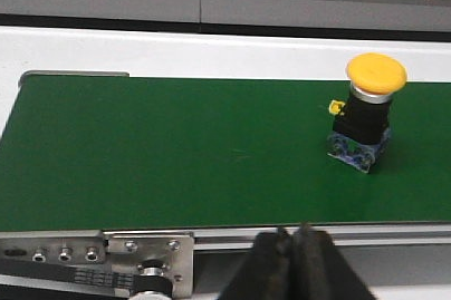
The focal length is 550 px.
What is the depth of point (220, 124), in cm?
39.8
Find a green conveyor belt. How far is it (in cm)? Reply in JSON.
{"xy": [97, 152], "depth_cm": 36.6}
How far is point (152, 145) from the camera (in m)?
0.38
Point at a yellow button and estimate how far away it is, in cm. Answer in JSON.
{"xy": [377, 74], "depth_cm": 33.7}
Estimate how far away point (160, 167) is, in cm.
36.1
